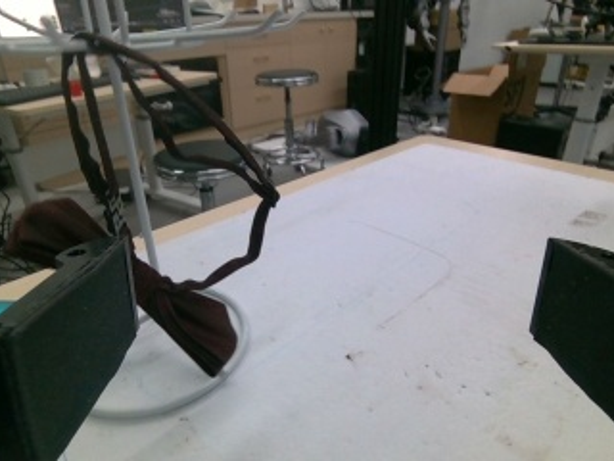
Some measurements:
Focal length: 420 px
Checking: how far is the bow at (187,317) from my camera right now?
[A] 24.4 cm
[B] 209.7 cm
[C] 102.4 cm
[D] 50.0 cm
A
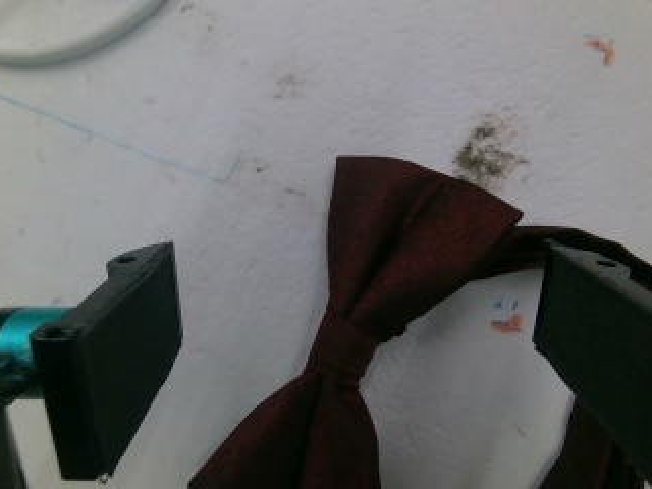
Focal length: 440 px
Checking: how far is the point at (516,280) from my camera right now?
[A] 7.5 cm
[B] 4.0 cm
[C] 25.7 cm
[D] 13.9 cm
D
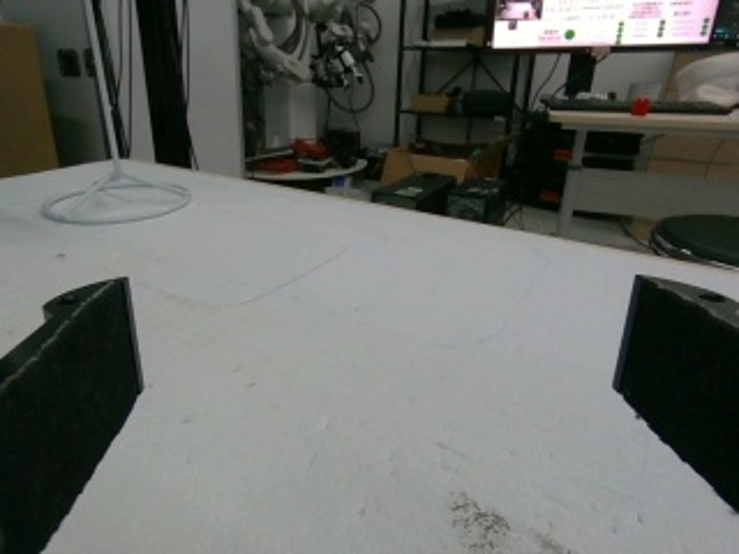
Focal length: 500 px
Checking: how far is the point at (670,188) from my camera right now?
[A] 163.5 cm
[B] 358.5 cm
A
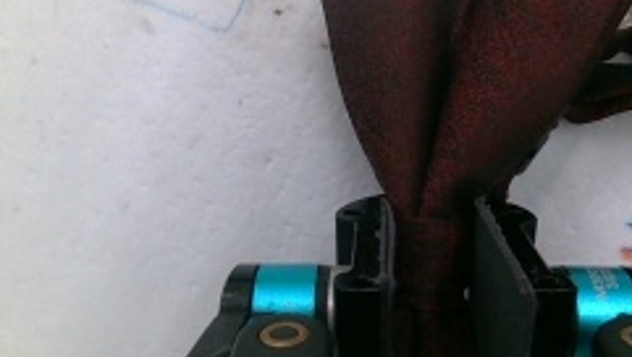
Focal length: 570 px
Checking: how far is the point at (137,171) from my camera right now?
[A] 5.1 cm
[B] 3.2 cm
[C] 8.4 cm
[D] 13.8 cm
D
